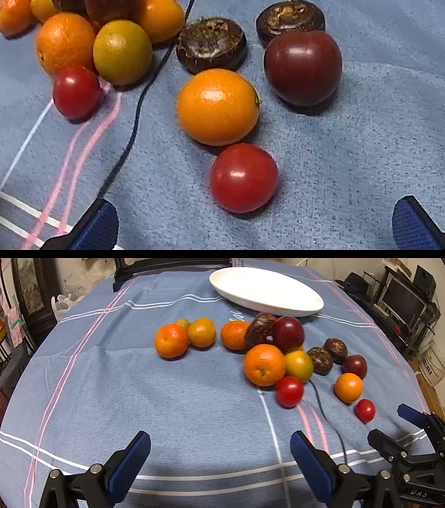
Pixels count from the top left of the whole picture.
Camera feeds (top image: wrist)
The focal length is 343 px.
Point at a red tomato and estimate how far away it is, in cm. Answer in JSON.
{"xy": [243, 177], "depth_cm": 13.7}
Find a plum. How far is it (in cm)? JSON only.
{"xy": [302, 67], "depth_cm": 16.5}
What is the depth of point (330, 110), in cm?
18.4
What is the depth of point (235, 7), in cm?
25.1
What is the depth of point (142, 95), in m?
0.194
